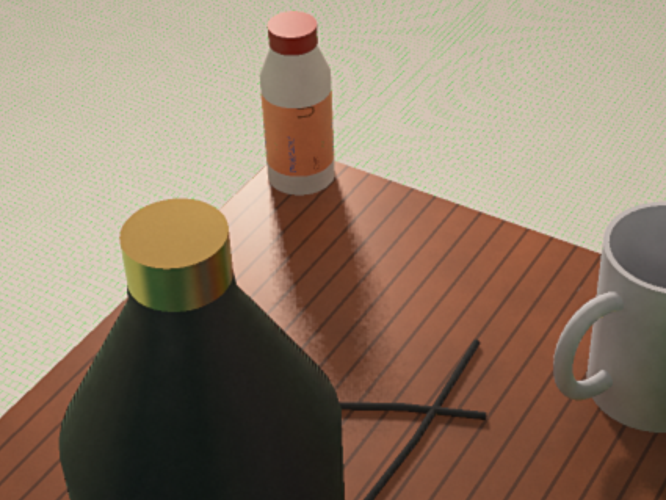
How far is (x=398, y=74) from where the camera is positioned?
2.293 meters

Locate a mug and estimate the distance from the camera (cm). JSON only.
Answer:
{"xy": [646, 312], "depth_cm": 67.9}

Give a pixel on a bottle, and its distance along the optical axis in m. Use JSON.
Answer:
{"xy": [296, 107], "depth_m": 0.847}

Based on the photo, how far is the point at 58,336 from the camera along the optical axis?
1848mm

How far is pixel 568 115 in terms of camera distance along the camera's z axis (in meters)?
2.190

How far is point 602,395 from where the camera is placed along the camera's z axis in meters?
0.737

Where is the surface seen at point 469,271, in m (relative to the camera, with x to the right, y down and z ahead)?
(0.082, 0.013, 0.830)

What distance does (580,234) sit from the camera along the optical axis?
6.460 feet

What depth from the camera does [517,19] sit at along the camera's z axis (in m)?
2.412

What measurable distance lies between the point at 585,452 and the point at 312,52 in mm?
292

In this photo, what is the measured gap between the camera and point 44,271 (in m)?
1.947

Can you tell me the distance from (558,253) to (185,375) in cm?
48.7

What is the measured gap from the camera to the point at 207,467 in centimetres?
39.6

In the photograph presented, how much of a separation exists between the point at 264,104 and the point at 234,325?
0.481m

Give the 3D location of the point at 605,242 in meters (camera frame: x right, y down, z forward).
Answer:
(0.138, -0.004, 0.696)
